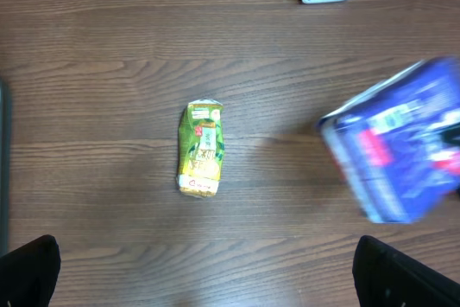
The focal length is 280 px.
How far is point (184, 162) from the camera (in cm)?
40.1
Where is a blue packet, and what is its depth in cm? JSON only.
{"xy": [402, 167], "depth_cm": 25.9}
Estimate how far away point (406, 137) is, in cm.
25.7
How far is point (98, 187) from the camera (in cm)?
42.7
